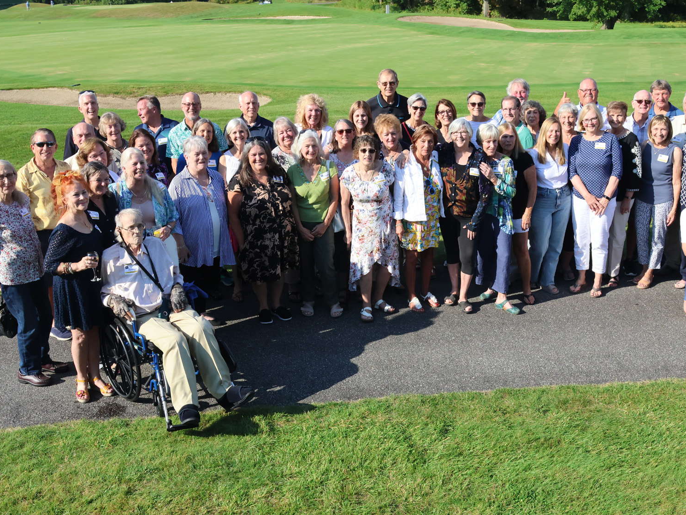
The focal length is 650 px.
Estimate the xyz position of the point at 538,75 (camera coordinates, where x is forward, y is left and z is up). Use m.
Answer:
(19.13, -5.83, 5.40)

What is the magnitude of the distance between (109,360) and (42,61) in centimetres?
2327

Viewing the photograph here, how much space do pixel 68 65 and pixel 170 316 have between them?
2166cm

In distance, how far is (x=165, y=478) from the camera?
14.1 ft

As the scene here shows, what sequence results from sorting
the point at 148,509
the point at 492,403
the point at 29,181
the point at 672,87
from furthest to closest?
the point at 672,87
the point at 29,181
the point at 492,403
the point at 148,509

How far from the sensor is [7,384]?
568 cm

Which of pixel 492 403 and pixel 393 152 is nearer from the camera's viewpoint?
pixel 492 403

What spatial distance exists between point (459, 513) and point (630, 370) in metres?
2.43

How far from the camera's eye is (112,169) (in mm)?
6756

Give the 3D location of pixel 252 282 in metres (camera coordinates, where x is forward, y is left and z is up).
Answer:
(6.68, 0.92, -0.25)

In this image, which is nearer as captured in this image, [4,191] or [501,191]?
[4,191]

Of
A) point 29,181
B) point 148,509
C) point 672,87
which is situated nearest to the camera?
point 148,509

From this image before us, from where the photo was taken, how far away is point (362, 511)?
397 cm

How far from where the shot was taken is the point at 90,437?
4787mm

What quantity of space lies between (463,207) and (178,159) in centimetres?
314

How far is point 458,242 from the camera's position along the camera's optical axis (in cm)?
691

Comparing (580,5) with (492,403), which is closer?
(492,403)

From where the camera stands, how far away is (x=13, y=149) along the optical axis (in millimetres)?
13157

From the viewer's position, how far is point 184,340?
4960 mm

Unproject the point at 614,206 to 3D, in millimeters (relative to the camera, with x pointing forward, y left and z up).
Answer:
(7261, -3085, 584)

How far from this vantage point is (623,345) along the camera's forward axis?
19.5 ft

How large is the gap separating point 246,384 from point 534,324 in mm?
2925

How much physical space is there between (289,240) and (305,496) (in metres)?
3.14
